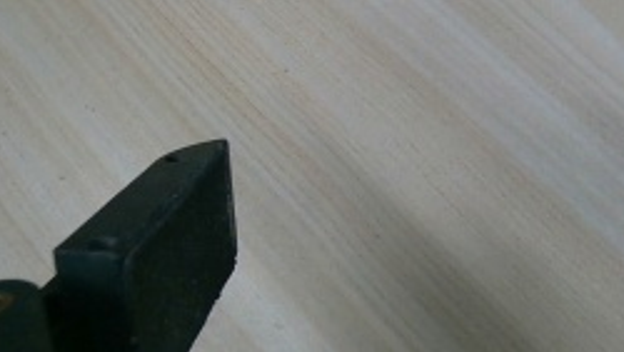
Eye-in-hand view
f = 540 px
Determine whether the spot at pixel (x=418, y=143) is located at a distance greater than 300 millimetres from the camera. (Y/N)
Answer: N
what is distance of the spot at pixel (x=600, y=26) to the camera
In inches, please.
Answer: 5.6 inches
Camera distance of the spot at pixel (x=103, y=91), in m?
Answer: 0.169 metres
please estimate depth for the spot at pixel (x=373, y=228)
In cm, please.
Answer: 14.3 centimetres
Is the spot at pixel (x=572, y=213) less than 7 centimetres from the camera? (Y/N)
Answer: N
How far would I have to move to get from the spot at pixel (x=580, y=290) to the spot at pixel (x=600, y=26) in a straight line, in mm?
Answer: 74 millimetres
